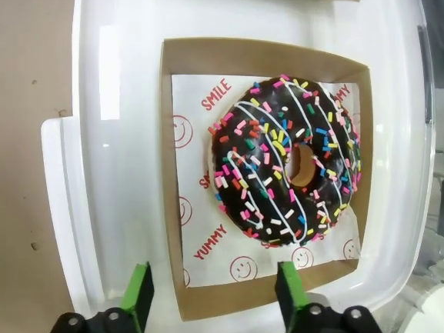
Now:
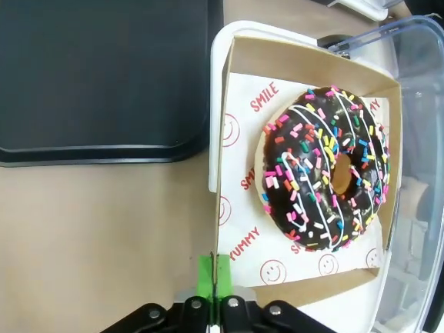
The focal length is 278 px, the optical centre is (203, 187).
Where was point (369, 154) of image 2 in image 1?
moved
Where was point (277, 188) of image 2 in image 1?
moved
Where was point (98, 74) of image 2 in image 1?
out of view
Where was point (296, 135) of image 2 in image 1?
moved
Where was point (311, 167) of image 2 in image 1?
moved
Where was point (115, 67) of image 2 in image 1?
out of view
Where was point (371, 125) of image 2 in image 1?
moved
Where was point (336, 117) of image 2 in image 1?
moved
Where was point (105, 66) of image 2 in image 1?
out of view
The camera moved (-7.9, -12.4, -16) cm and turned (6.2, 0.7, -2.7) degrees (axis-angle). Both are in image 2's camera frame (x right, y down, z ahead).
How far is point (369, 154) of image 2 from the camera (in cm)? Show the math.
Same point in image 1: it moved, so can't triangulate
Depth by eye ~ 13.5 cm
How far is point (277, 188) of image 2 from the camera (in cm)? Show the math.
Same point in image 1: it moved, so can't triangulate
Depth by eye ~ 12.9 cm
